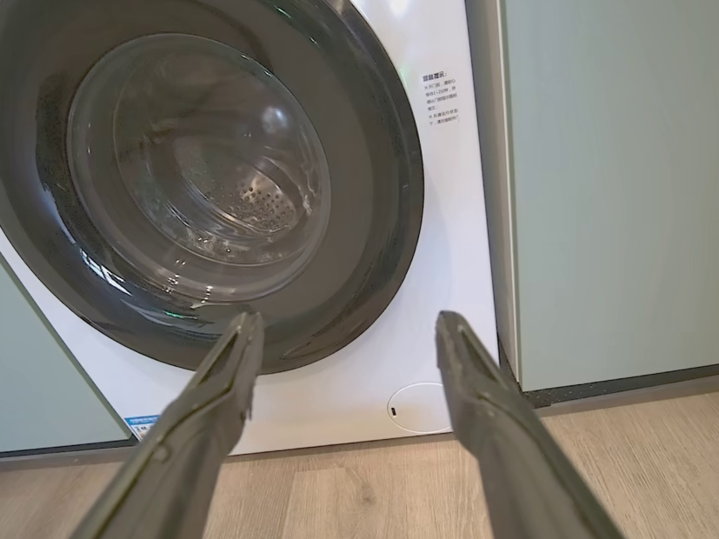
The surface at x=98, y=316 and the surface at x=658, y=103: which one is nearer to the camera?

The surface at x=658, y=103.

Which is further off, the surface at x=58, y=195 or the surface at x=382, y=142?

The surface at x=58, y=195.

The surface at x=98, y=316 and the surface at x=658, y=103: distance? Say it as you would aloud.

Seventy centimetres.

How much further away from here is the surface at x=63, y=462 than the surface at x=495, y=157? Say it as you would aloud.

Thirty-eight centimetres.

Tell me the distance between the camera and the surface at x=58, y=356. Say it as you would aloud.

Sixty-four centimetres.

